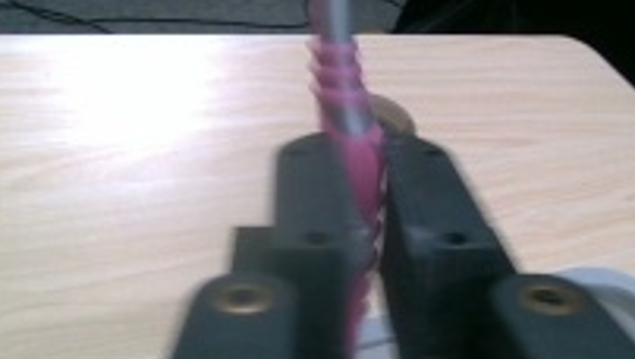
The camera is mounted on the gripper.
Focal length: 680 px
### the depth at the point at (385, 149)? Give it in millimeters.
105 mm from the camera.

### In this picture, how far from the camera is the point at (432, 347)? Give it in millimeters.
Approximately 82 mm.

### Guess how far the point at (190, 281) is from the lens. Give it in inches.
Approximately 11.4 in.

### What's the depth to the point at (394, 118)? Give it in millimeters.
Roughly 418 mm.

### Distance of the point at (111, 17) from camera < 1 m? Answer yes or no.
No

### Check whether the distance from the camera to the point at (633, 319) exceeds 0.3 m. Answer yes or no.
No

